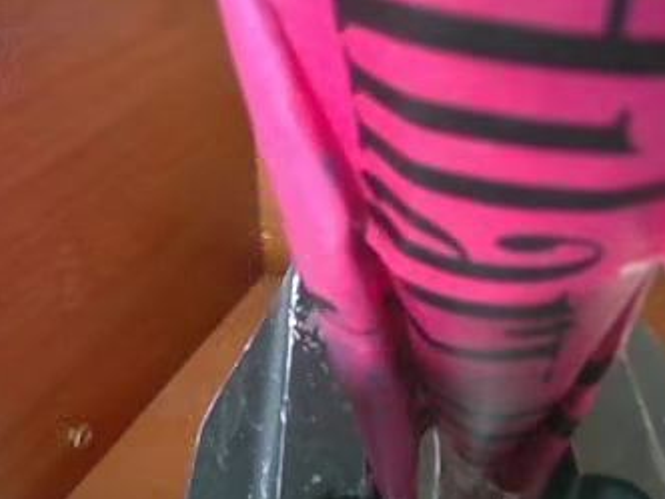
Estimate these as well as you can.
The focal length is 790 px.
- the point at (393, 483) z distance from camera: 6.5cm
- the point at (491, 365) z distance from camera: 5.6cm
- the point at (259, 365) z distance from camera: 7.2cm
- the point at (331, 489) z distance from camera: 6.2cm
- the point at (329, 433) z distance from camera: 6.5cm
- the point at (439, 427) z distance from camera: 6.4cm
